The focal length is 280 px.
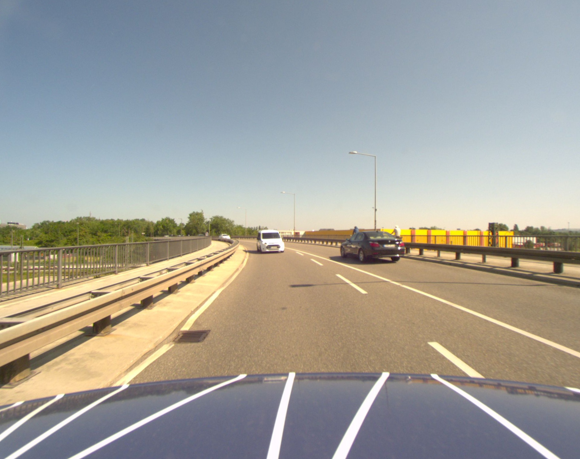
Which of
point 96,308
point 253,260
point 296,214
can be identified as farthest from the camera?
point 296,214

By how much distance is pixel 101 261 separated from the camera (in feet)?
27.1

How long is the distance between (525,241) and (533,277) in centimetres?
455

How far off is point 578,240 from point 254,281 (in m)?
11.3

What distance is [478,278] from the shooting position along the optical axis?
8.78 m

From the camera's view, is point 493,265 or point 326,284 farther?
point 493,265

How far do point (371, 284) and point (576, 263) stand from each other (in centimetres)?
508

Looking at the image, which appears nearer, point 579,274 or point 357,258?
point 579,274

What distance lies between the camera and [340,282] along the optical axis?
8.88 metres

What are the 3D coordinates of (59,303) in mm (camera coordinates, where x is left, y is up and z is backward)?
(4982, -1588, -6013)

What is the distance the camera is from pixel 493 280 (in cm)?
823

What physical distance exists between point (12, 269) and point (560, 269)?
42.9 feet

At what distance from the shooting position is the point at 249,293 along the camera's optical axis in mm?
7712

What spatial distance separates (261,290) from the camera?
804 centimetres

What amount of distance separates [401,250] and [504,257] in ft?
10.5

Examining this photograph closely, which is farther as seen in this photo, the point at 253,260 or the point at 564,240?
the point at 253,260

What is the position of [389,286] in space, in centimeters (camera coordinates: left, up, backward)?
(-290, -165, -796)

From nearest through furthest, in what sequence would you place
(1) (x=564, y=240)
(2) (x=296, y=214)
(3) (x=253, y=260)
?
(1) (x=564, y=240), (3) (x=253, y=260), (2) (x=296, y=214)

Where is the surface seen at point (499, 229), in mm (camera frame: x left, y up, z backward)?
(-13036, 14, -17087)

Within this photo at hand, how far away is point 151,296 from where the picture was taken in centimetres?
498

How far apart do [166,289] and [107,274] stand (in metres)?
4.33

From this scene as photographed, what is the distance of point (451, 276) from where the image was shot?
929cm

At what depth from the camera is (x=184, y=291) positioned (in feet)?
24.8
